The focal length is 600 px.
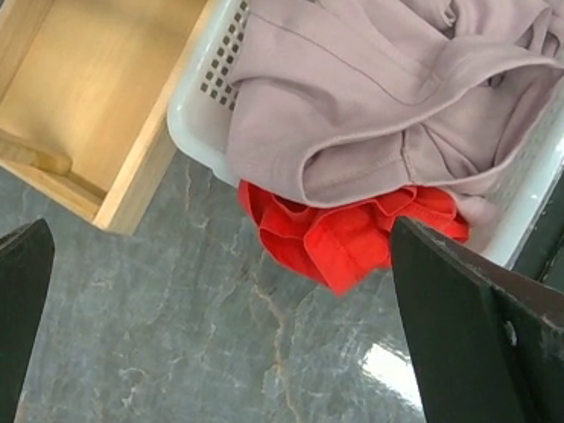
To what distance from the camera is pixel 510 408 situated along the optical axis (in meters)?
0.092

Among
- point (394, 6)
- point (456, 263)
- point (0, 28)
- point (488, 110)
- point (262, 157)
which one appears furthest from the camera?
point (0, 28)

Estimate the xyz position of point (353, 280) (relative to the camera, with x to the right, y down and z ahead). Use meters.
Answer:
(0.044, 0.042, 0.384)

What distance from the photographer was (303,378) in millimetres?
509

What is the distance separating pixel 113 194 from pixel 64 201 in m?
0.049

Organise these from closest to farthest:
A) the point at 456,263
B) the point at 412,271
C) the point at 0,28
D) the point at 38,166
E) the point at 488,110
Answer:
the point at 456,263, the point at 412,271, the point at 488,110, the point at 38,166, the point at 0,28

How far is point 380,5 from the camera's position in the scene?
409mm

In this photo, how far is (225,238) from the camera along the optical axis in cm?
54.2

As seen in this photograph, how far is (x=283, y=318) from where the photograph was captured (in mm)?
519

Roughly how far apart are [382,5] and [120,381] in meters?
0.399

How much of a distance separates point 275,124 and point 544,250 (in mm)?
231

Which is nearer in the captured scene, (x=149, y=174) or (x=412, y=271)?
(x=412, y=271)

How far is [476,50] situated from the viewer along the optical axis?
1.280 ft

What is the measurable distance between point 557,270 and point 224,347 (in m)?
0.274

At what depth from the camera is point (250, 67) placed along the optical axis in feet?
1.401

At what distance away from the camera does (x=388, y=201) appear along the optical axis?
14.59 inches

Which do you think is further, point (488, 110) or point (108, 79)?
point (108, 79)

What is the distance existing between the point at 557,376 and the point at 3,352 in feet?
0.317

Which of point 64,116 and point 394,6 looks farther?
point 64,116

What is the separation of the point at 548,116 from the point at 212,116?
24.2 cm

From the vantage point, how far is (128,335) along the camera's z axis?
0.558 m

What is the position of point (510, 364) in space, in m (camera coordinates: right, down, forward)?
(0.033, 0.022, 0.091)

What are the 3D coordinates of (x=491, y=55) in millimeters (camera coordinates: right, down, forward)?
(134, -101, 387)
